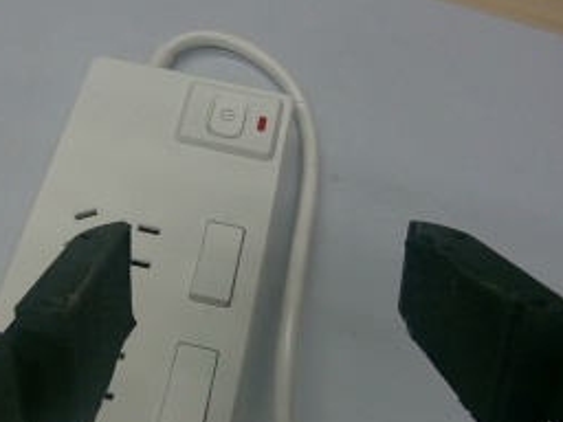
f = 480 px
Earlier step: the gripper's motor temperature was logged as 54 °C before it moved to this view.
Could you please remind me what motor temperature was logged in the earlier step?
The logged motor temperature was 54 °C.

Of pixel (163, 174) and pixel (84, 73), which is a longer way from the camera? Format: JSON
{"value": "pixel (84, 73)"}

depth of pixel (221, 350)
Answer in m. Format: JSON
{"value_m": 0.152}

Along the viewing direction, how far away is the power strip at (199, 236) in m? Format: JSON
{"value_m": 0.166}

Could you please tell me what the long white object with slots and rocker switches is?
It is a power strip.

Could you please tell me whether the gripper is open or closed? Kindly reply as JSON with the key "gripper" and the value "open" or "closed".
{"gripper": "open"}

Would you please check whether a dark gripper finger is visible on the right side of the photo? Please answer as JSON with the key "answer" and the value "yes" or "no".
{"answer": "yes"}

